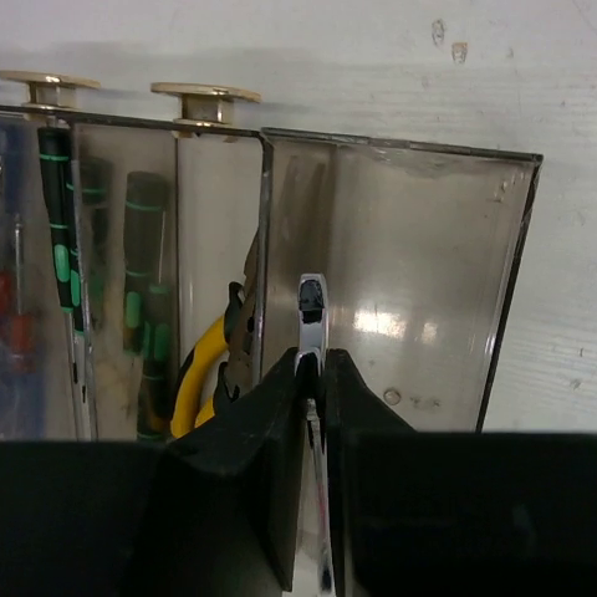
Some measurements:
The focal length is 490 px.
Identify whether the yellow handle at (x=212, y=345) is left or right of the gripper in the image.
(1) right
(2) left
2
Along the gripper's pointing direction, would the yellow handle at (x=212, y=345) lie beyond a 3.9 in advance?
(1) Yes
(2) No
2
